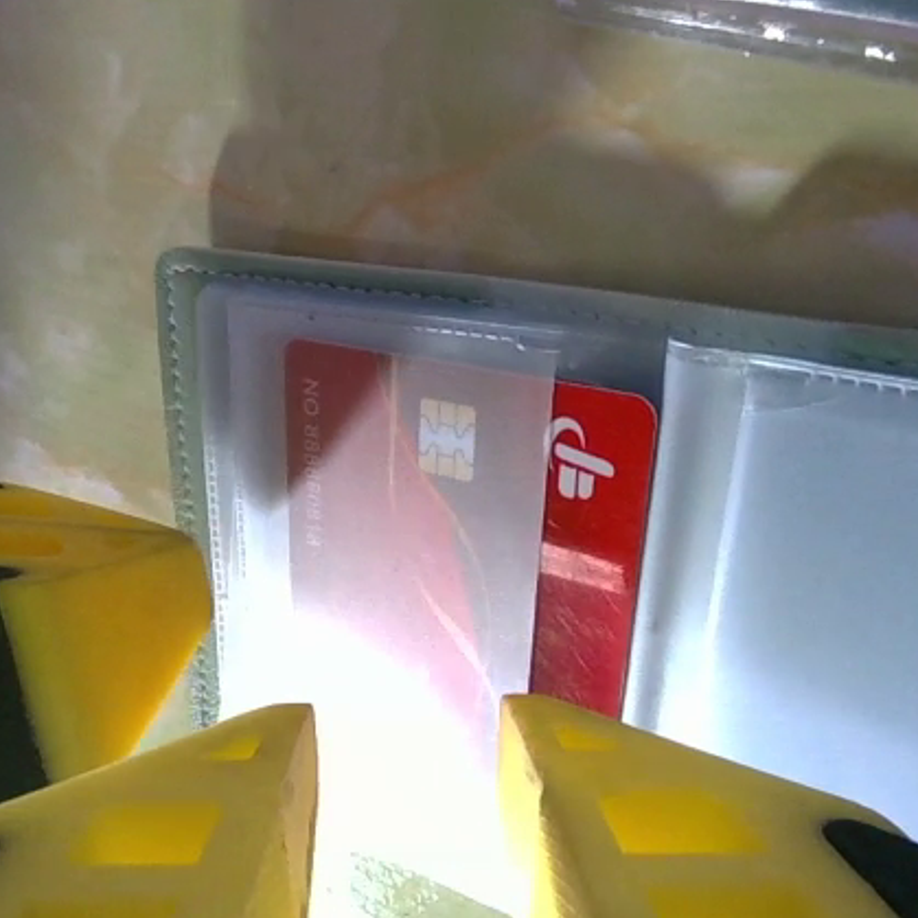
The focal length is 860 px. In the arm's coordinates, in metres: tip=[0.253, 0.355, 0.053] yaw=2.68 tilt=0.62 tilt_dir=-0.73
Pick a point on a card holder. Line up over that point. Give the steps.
Card holder: pixel (859, 629)
Spot straight below the gripper: (534, 616)
Gap right in the image ≈ 0.039 m
Gap up in the image ≈ 0.009 m
Image right, in the arm's axes = (cos(yaw), sin(yaw)) = (cos(2.68), sin(2.68)) = (-0.895, 0.445)
Image up, in the arm's axes = (-sin(yaw), cos(yaw)) = (-0.445, -0.895)
Move = gap right × image right + gap up × image up = 0.039 × (-0.895, 0.445) + 0.009 × (-0.445, -0.895) = (-0.039, 0.009) m
New position = tip + move = (0.253, 0.355) + (-0.039, 0.009) = (0.214, 0.364) m
Distance to move = √((-0.039)² + 0.009²) = 0.040 m
Lined up before moving (within 0.02 m)? 0.040 ≥ 0.02, so no
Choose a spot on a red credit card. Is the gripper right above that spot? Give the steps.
Red credit card: pixel (601, 439)
Spot straight below the gripper: (534, 616)
Gap right in the image ≈ 0.008 m
Gap up in the image ≈ 0.026 m
Image right, in the arm's axes = (cos(yaw), sin(yaw)) = (cos(2.68), sin(2.68)) = (-0.895, 0.445)
Image up, in the arm's axes = (-sin(yaw), cos(yaw)) = (-0.445, -0.895)
Move = gap right × image right + gap up × image up = 0.008 × (-0.895, 0.445) + 0.026 × (-0.445, -0.895) = (-0.019, -0.020) m
New position = tip + move = (0.253, 0.355) + (-0.019, -0.020) = (0.234, 0.335) m
Distance to move = √((-0.019)² + (-0.020)²) = 0.028 m
Lined up (within 0.02 m)? 0.028 ≥ 0.02, so no
